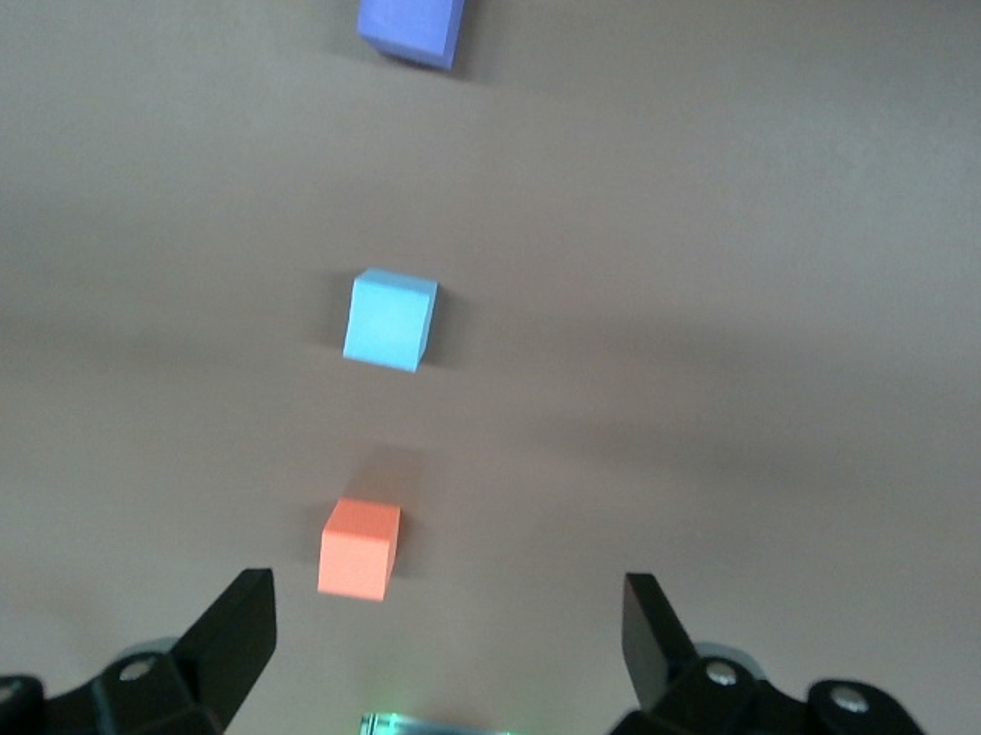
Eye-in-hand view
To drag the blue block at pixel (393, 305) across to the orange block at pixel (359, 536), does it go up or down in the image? Down.
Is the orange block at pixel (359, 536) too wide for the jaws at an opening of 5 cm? Yes.
